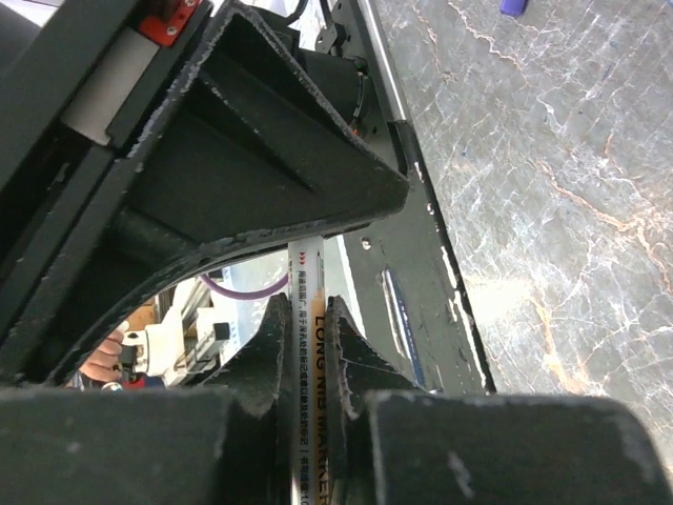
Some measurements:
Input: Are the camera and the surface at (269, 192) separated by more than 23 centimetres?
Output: no
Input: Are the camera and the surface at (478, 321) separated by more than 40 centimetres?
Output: no
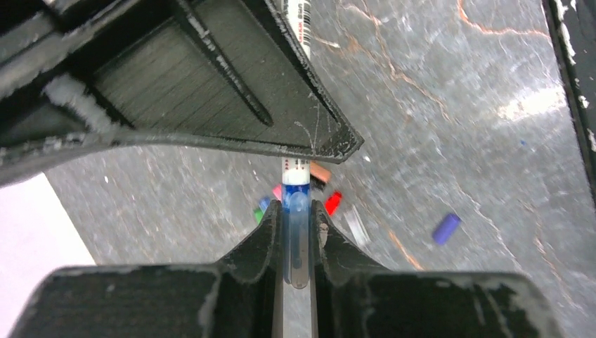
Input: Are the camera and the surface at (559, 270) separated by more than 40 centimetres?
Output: no
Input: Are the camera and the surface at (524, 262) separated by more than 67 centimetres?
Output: no
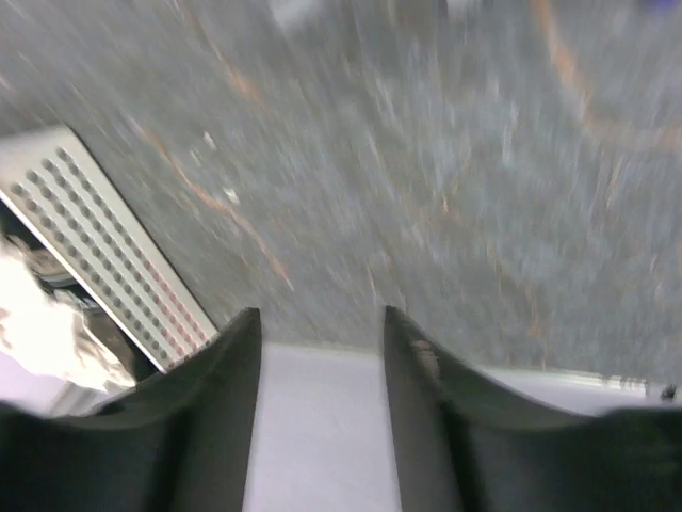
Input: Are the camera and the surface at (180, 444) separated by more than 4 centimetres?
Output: yes
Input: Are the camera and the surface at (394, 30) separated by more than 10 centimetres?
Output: yes
